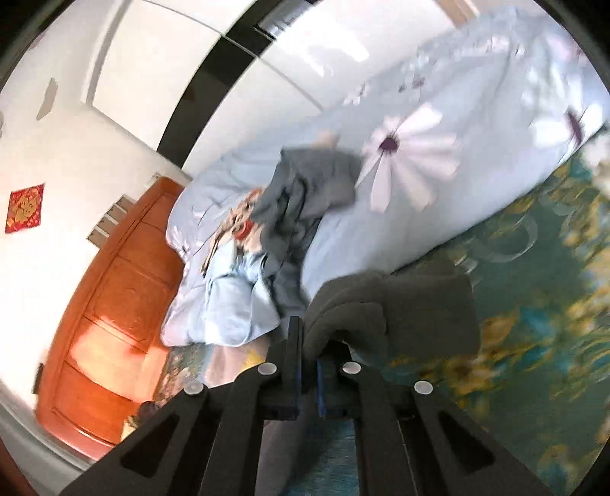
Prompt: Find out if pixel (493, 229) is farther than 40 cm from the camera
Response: No

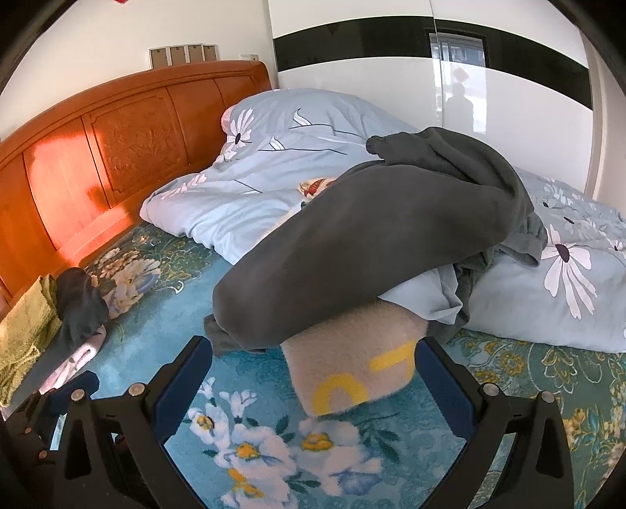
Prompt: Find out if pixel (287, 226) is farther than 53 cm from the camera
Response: No

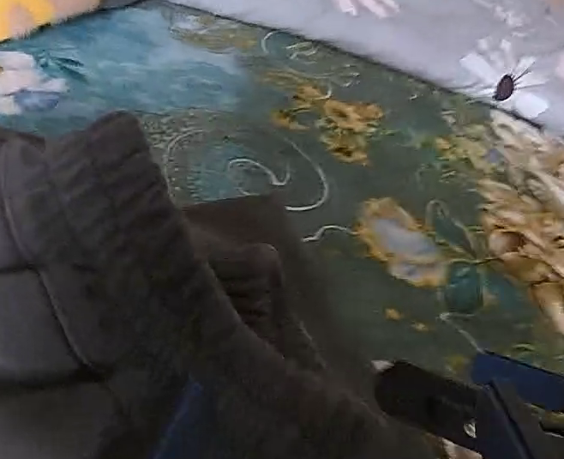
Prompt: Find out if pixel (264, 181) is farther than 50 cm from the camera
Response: No

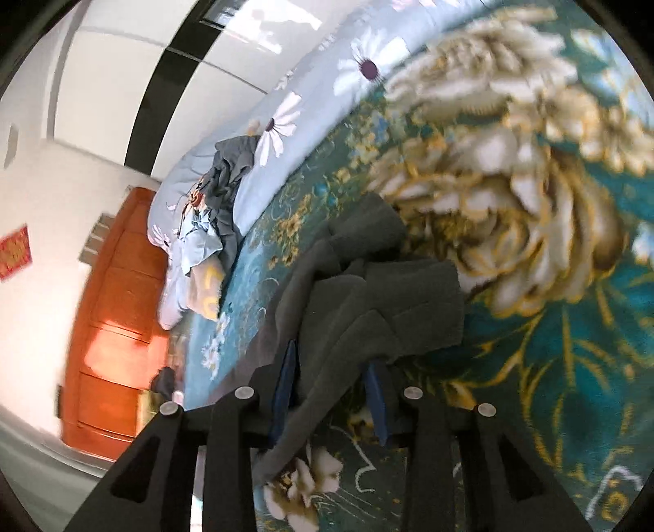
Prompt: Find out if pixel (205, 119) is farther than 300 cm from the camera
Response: No

